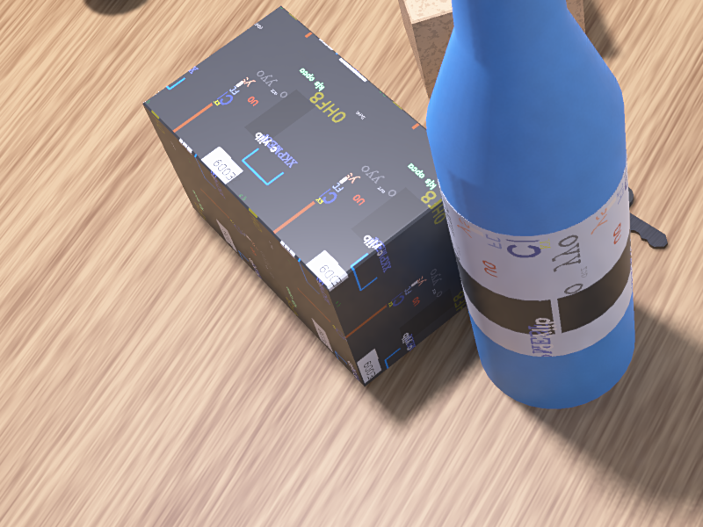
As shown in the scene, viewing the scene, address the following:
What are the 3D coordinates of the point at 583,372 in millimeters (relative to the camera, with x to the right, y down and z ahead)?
(83, 39, 500)

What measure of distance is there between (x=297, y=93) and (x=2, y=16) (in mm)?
232

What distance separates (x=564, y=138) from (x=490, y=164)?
0.074 feet

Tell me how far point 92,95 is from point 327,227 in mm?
206

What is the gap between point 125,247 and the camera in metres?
0.601

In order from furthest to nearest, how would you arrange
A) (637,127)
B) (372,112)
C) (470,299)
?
(637,127) > (372,112) > (470,299)

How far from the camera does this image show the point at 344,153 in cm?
51.3

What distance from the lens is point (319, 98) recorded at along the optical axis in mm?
530

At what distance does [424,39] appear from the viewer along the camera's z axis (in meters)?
0.583

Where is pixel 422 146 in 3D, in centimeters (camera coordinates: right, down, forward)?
(2.6, -4.3, 50.8)

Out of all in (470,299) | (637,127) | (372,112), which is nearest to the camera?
(470,299)

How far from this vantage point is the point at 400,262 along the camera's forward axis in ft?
1.641

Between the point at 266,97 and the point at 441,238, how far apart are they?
0.294 feet

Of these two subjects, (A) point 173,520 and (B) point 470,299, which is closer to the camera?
(B) point 470,299

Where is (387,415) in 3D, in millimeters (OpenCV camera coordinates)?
(14, 58, 532)

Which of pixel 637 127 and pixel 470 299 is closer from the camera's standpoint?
pixel 470 299

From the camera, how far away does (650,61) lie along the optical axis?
0.602 metres

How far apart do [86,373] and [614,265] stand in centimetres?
22.8

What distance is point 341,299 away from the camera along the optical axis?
19.34 inches

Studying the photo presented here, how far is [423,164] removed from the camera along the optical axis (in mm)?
503

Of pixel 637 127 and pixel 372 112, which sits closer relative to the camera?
pixel 372 112

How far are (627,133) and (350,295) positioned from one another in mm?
161

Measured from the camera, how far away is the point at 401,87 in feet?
2.037
